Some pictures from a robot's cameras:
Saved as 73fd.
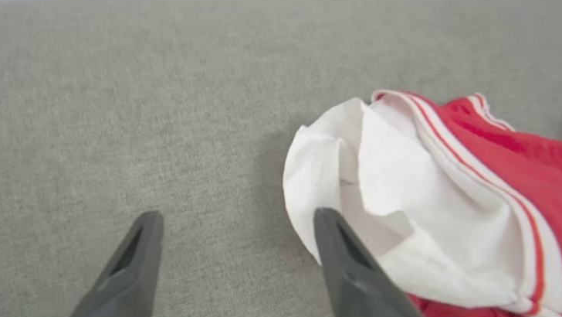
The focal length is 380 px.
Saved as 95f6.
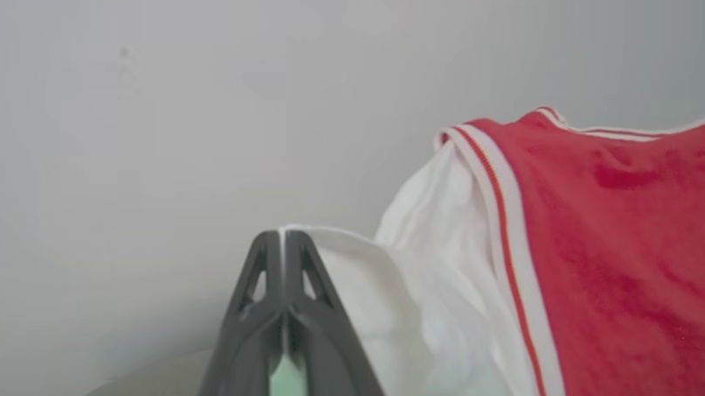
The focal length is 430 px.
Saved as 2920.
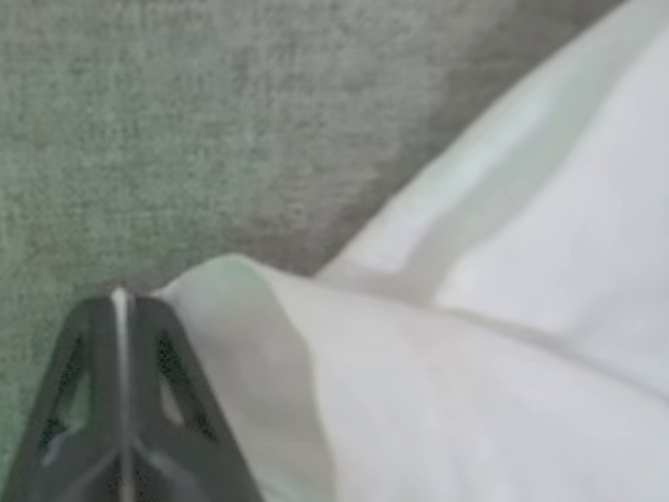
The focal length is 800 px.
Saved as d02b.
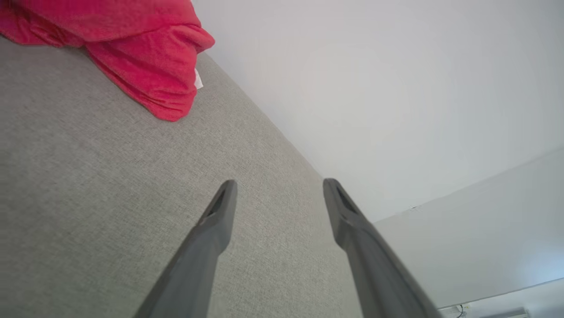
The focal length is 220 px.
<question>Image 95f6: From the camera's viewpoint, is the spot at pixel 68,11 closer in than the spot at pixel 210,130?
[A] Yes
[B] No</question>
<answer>[A]</answer>
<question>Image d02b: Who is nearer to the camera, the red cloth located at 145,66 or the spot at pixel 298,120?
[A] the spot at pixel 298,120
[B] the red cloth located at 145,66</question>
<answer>[B]</answer>
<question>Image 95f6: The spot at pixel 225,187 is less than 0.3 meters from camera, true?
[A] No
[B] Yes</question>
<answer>[A]</answer>
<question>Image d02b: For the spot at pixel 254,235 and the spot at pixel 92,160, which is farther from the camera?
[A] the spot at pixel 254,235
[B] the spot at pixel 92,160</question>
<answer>[A]</answer>
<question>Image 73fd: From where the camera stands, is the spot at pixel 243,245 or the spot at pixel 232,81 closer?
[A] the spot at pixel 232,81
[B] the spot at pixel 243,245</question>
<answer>[B]</answer>
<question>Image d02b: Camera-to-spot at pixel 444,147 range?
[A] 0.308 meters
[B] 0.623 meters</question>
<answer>[B]</answer>
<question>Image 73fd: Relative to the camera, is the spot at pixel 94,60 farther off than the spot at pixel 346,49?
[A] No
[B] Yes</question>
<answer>[A]</answer>
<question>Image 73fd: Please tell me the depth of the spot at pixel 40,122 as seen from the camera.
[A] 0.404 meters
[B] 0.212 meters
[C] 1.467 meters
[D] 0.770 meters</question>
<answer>[B]</answer>
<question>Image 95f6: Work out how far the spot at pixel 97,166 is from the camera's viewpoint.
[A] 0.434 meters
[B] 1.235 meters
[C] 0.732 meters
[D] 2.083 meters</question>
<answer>[A]</answer>
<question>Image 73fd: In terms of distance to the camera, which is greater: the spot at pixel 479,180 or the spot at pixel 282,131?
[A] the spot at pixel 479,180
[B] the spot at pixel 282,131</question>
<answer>[B]</answer>
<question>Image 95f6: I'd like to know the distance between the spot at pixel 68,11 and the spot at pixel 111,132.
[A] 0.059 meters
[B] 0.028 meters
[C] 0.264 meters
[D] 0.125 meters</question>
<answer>[D]</answer>
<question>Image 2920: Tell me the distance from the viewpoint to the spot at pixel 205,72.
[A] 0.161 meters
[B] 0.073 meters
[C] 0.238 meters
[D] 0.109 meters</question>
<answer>[D]</answer>
